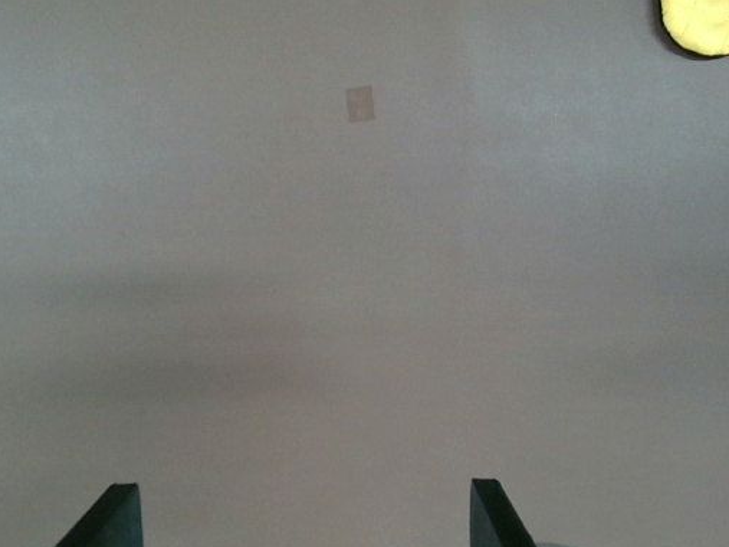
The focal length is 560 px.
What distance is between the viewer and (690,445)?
55.4 cm

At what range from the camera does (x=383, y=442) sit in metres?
0.553

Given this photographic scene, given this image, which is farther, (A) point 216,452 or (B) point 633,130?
(A) point 216,452

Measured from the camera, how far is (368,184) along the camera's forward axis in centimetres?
51.5

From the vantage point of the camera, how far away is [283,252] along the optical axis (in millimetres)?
523

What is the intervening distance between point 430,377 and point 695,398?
0.257 meters

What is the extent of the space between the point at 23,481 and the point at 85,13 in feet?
1.528

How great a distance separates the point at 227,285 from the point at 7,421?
0.271m

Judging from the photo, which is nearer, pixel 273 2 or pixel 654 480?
pixel 273 2

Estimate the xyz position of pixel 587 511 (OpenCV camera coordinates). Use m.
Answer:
(0.225, 0.240, 0.564)

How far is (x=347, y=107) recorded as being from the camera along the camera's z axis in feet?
1.655

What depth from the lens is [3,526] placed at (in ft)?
1.855

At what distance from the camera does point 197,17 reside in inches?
19.38

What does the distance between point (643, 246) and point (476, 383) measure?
0.201m

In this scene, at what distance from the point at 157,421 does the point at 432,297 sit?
0.983 ft

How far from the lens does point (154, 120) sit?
505mm

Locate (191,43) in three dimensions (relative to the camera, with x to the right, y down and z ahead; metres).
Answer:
(-0.155, -0.206, 0.496)

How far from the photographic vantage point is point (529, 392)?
54.5cm

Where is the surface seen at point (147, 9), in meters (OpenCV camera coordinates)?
(-0.194, -0.236, 0.491)

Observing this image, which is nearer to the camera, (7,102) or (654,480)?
(7,102)

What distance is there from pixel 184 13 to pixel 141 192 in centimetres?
16.5
